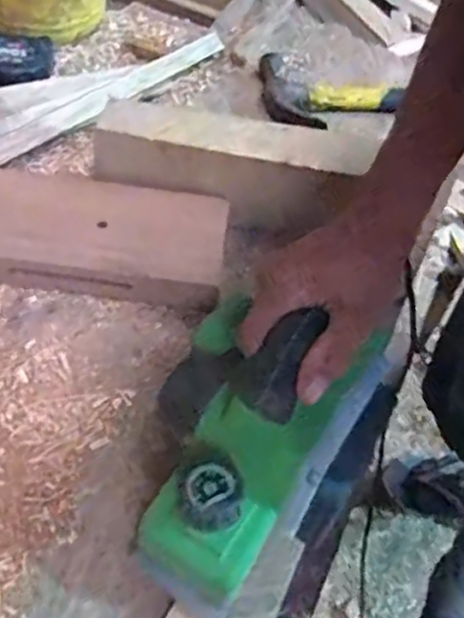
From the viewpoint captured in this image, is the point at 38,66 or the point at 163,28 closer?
the point at 38,66

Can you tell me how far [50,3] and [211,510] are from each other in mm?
625

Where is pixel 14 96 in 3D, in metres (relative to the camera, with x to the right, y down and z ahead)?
(-0.237, -0.232, 0.736)

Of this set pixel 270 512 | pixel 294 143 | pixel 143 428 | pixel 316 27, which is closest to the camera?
pixel 270 512

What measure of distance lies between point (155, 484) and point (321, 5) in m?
1.164

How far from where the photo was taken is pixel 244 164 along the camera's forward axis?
2.054ft

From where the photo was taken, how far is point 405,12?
4.929 feet

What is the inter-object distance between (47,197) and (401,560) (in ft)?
3.091

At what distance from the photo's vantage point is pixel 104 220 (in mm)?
619

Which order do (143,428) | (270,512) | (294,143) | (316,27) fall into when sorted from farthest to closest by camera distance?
(316,27) > (294,143) > (143,428) > (270,512)

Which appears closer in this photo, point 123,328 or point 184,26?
point 123,328

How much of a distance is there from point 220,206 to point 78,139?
196 mm

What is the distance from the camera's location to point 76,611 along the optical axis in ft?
1.597

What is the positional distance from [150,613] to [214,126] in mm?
402

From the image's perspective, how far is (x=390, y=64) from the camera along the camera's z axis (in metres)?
0.830

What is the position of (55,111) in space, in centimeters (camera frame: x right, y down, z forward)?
(-19.0, -21.3, 72.7)

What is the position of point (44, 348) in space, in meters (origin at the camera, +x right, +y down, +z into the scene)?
(-0.161, 0.033, 0.593)

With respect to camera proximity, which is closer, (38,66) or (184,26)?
(38,66)

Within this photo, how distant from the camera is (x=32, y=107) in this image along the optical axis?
72.9 cm

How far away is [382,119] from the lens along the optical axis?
77.4 cm

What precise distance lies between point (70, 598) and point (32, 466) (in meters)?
0.100

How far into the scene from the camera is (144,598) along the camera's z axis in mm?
493

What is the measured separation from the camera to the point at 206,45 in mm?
811
